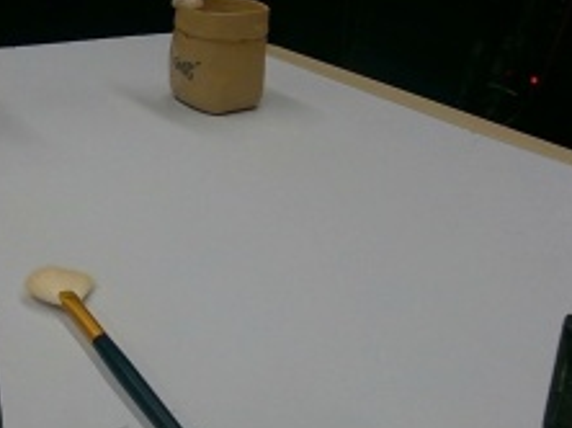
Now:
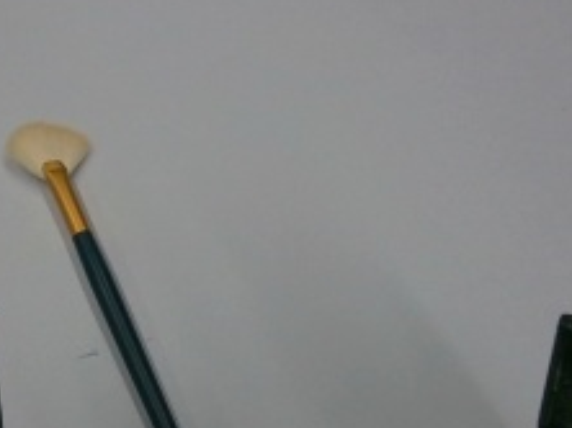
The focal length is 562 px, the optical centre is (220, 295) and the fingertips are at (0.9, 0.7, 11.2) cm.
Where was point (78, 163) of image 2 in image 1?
[87, 293]
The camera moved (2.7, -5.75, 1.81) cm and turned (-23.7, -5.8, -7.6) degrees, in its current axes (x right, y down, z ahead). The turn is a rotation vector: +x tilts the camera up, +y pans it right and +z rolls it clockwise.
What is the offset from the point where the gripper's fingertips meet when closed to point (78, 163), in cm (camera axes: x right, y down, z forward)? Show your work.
Match in image 1: (87, 293)
Lens distortion: small
With the camera's turn undone = (87, 293) rotated by (23.7, 5.8, 7.6) degrees = (154, 33)
Disparity in y = 33 - 163 = -130 px
Pixels from centre = 33 - 295 = -262 px
Depth = (focal length · move down - pixels from centre · move ahead) / disparity = (562 · (-5.75) - (-262) · 1.81) / (-130) = (-3231.5 - (-474.22)) / (-130) = -2757.28 / (-130) = 21.2 cm
Right of the camera = (x - centre x) · depth / focal length = (78 - 220) · 21.2 / 562 = -5.4 cm
Down from the camera = (y - centre y) · depth / focal length = (163 - 295) · 21.2 / 562 = -5.0 cm
Offset = (right, down, depth) - fingertips = (-5.4, -5.0, 21.2) - (0.9, 0.7, 11.2) = (-6.3, -5.7, 10.0) cm
Is that point where the fingertips would close? no
